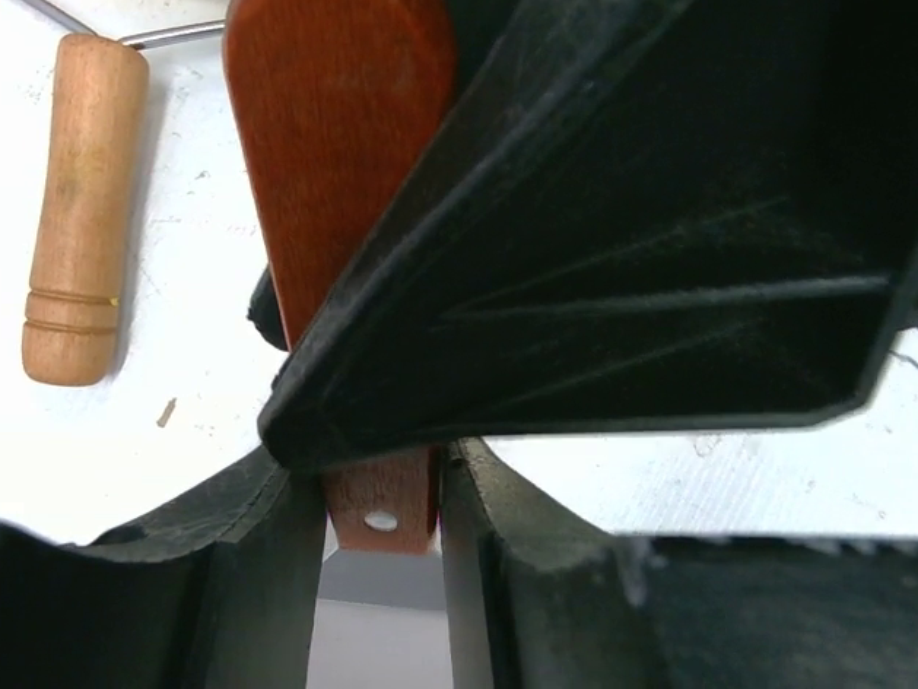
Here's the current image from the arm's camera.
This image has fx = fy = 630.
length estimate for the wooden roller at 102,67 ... 0.114m
